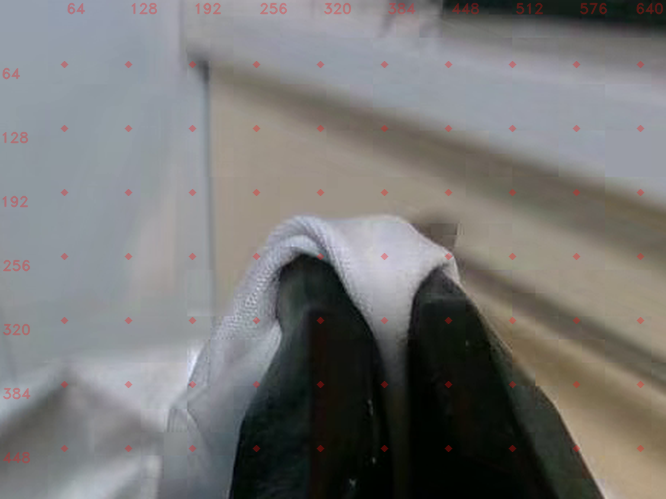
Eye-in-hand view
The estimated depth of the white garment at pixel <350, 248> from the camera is 0.086 m.
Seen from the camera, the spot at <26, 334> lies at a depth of 0.455 m.
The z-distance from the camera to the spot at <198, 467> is 0.089 m.
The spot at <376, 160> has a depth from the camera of 0.271 m.
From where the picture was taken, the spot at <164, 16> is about 0.424 m away.
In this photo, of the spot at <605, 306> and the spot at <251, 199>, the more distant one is the spot at <251, 199>.
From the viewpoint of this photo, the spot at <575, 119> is 0.182 m away.
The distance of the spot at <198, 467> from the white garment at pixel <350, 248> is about 0.041 m.
